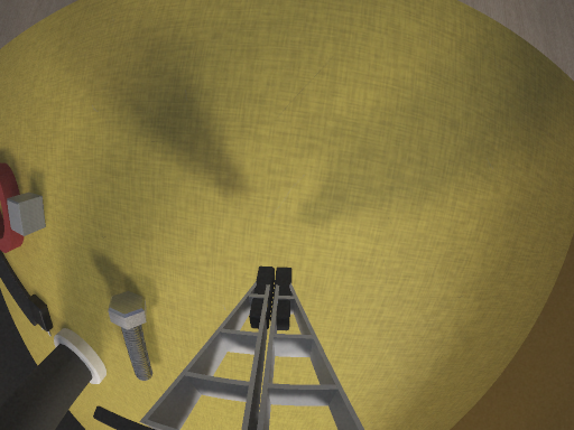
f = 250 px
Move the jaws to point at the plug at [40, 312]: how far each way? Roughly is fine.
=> For the TCP to aim directly at the plug at [40, 312], the required in-plane correction is 13 inches to the left and 5 inches down.
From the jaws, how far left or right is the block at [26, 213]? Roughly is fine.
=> For the fingers to line up with the block at [26, 213], the hand should shift 10 inches to the left.
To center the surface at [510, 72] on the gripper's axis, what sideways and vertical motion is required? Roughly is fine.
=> The gripper is lined up with the surface at [510, 72] once it moves 7 inches to the right and 5 inches up.
